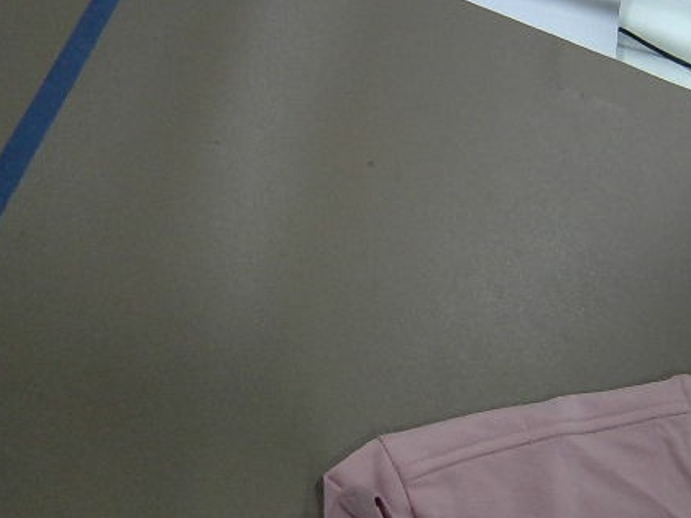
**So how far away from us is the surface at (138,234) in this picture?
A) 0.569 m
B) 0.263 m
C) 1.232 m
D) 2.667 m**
B) 0.263 m

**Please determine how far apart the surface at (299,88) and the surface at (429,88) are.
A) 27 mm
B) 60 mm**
B) 60 mm

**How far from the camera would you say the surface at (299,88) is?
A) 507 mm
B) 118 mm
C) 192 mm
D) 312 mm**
D) 312 mm

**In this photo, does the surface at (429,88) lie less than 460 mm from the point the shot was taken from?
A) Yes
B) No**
A) Yes

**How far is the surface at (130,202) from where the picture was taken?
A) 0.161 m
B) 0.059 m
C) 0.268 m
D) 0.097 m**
C) 0.268 m

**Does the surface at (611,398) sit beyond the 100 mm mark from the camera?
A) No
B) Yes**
B) Yes

